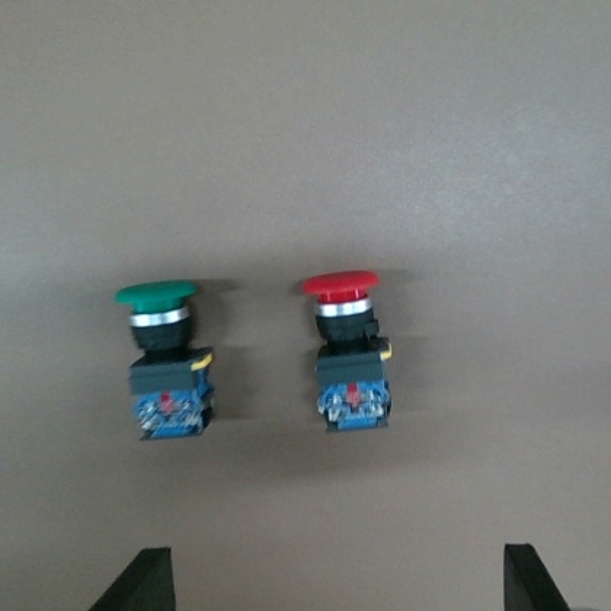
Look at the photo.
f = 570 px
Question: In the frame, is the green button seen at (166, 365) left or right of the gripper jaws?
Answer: left

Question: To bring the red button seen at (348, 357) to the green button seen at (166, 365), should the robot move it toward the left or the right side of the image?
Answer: left

